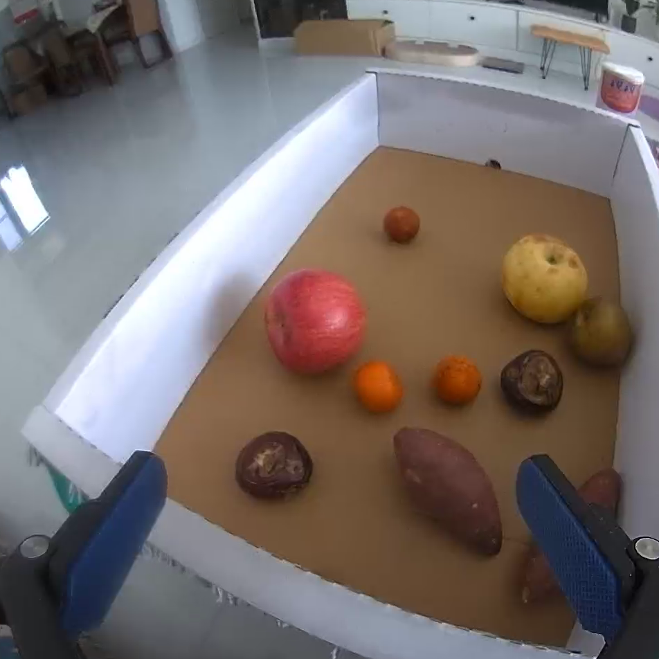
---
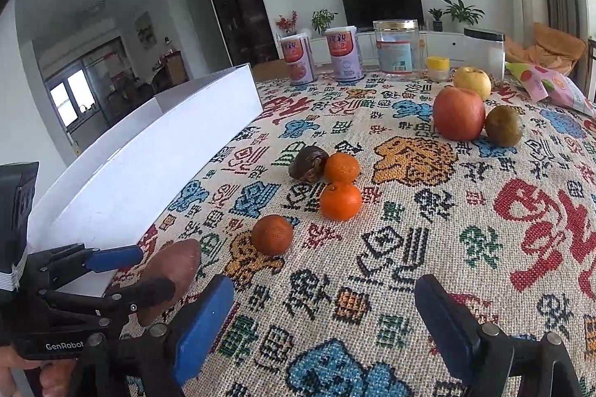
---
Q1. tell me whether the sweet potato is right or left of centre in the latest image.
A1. Left.

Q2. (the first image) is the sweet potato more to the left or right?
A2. Right.

